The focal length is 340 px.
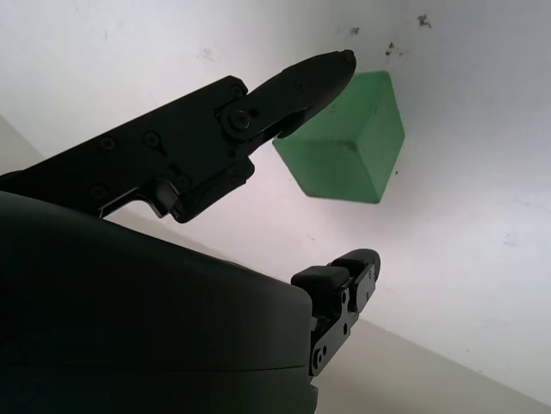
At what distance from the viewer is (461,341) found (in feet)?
1.615

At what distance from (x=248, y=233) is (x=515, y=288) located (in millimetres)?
324

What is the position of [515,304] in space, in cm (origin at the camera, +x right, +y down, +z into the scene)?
(23.0, 9.6, 33.1)

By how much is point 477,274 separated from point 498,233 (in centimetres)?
7.9

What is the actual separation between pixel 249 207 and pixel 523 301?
0.298 metres

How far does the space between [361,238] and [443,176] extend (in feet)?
0.464

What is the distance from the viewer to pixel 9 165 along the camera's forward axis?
675mm

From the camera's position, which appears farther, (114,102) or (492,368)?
(492,368)

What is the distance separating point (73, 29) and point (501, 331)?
53.4cm

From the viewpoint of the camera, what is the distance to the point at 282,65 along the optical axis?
7.99 inches

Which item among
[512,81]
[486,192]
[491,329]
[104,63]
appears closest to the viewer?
[512,81]

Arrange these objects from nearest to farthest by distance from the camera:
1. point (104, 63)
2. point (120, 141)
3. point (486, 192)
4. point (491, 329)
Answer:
point (120, 141)
point (486, 192)
point (104, 63)
point (491, 329)

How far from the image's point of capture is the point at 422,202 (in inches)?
10.19

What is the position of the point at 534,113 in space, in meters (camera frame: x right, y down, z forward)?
(0.122, -0.046, 0.162)

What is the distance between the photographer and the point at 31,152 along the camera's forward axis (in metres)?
0.698

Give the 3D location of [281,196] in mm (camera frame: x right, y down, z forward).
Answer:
(-1, -12, 348)

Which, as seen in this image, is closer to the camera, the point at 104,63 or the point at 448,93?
the point at 448,93

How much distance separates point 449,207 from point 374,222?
0.252 feet

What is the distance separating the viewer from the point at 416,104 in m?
0.187

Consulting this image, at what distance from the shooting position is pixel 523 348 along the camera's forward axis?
0.409m

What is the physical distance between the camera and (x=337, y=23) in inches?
6.64

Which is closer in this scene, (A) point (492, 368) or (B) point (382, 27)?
(B) point (382, 27)

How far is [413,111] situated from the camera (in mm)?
192
